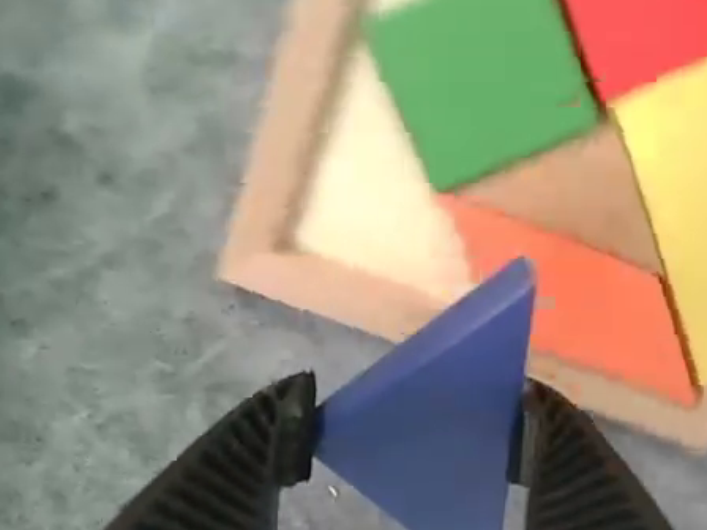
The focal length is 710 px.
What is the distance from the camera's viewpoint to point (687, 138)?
0.443ft

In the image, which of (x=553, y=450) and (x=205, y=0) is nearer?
(x=553, y=450)

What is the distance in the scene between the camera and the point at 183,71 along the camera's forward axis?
14.8 cm

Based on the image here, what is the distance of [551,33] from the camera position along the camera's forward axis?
0.424ft

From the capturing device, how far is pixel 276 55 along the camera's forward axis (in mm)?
146

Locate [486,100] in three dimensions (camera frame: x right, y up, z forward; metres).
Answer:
(0.025, 0.031, 0.134)

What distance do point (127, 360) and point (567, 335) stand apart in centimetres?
10.1

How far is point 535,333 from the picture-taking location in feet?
0.50

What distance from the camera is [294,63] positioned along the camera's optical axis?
0.454 ft

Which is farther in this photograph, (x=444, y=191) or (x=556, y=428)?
(x=444, y=191)

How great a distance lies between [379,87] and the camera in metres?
0.14

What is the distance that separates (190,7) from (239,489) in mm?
95

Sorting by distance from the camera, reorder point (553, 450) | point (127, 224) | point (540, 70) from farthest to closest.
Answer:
point (127, 224), point (540, 70), point (553, 450)

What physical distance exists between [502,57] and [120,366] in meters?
0.11

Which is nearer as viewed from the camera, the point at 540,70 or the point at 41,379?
the point at 540,70

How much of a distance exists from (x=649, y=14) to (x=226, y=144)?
0.09 m

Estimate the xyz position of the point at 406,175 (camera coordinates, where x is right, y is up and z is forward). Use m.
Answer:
(0.011, 0.019, 0.150)

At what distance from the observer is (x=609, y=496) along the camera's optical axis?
0.10 metres

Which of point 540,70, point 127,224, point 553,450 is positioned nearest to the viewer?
point 553,450

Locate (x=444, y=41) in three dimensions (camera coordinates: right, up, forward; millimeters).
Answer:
(17, 41, 131)

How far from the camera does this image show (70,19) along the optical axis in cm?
14.7

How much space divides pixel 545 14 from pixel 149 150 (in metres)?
0.08
